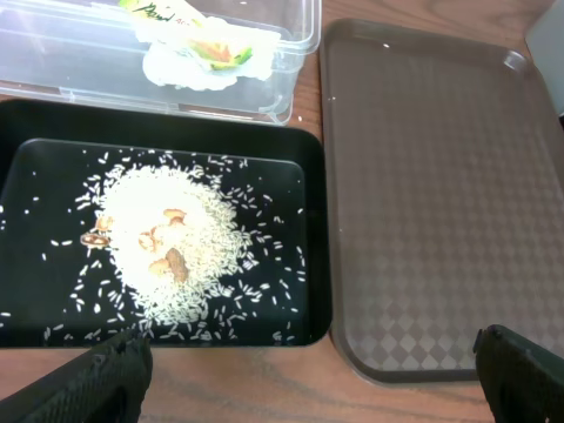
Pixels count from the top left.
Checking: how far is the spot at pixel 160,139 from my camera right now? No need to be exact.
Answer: 14 inches.
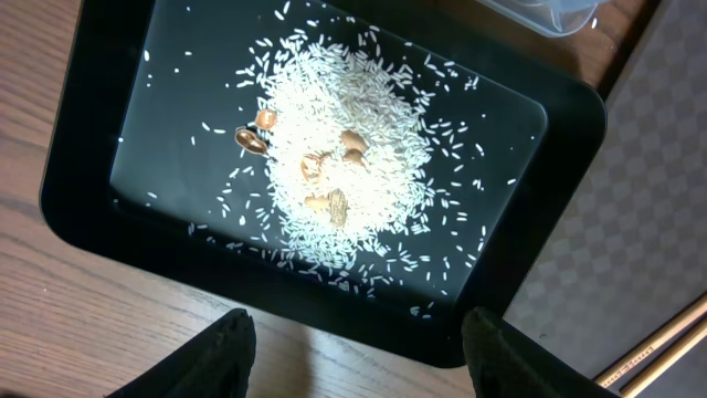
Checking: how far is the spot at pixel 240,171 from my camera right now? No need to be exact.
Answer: 9 inches.
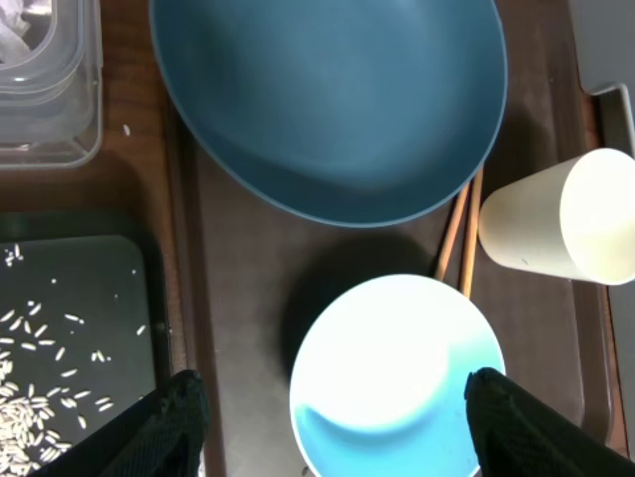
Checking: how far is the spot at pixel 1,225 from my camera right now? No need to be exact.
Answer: 8 inches.
